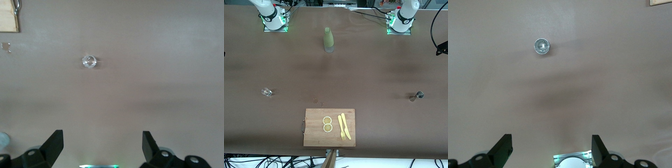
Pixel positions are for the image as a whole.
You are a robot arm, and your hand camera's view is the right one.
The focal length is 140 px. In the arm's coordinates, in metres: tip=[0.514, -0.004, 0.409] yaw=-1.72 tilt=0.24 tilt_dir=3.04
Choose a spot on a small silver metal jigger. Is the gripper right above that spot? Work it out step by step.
Small silver metal jigger: pixel (541, 46)
Going straight down, the gripper lands at: (557, 68)
Error right in the image ≈ -0.054 m
Error up in the image ≈ 0.088 m
Image right, in the arm's axes = (cos(yaw), sin(yaw)) = (cos(-1.72), sin(-1.72)) = (-0.149, -0.989)
Image up, in the arm's axes = (-sin(yaw), cos(yaw)) = (0.989, -0.149)
Move = error right × image right + error up × image up = -0.054 × (-0.149, -0.989) + 0.088 × (0.989, -0.149) = (0.095, 0.040) m
Goal = tip + move = (0.514, -0.004) + (0.095, 0.040) = (0.609, 0.036) m
Distance to move = √(0.095² + 0.040²) = 0.103 m
Lined up (within 0.02 m)? 0.103 ≥ 0.02, so no
